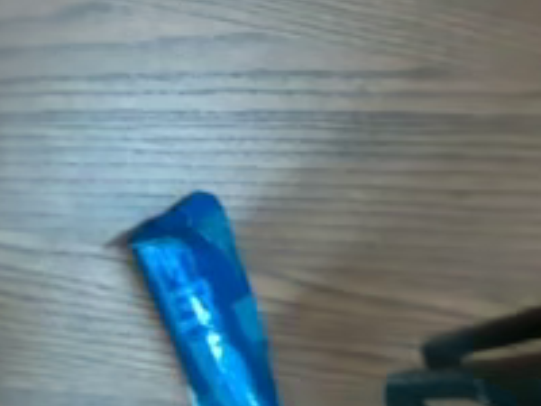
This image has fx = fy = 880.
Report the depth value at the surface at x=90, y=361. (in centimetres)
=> 42.5
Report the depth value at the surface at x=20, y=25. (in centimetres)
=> 41.9
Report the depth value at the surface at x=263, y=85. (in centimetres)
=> 45.8
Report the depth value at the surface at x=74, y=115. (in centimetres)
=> 42.6
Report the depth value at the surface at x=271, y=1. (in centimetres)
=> 46.1
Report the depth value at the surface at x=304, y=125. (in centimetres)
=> 46.5
